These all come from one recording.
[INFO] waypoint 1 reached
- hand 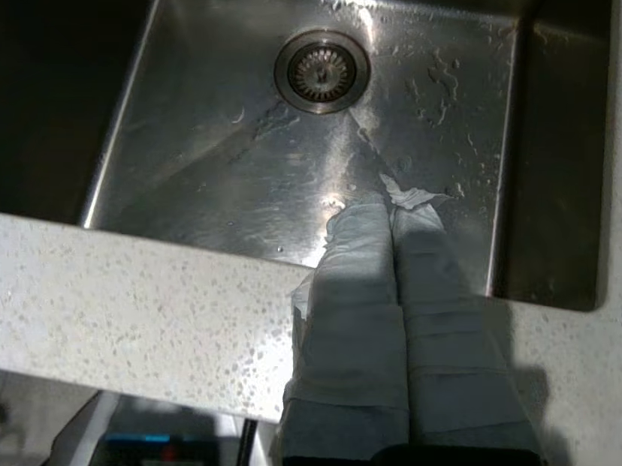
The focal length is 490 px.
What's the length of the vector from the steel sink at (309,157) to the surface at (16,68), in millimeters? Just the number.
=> 308
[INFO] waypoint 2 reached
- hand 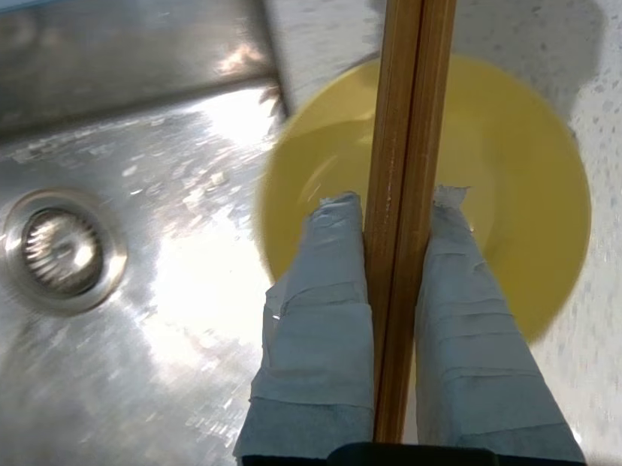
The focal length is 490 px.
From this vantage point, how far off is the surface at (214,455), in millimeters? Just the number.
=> 484
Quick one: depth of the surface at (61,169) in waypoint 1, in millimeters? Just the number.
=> 554
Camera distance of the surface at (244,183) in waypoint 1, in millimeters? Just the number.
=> 589
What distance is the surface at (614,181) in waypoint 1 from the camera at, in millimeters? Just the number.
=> 316
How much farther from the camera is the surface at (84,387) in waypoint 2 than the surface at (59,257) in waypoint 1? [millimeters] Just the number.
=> 155
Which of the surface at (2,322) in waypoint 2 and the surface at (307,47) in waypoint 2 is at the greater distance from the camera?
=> surface at (2,322) in waypoint 2
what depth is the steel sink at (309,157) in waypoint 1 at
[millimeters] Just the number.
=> 591
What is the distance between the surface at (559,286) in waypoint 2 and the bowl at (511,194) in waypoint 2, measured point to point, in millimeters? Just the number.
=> 46
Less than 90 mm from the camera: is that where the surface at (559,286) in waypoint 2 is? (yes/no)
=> no
